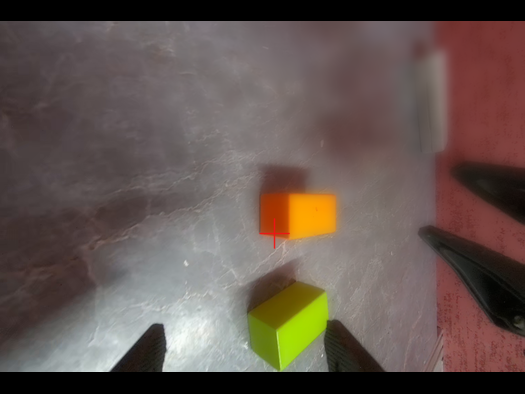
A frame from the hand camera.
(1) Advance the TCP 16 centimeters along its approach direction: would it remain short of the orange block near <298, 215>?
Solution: no
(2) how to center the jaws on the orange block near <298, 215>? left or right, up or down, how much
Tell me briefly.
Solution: Approximately 3.6 centimeters to the right and 0.8 centimeters up.
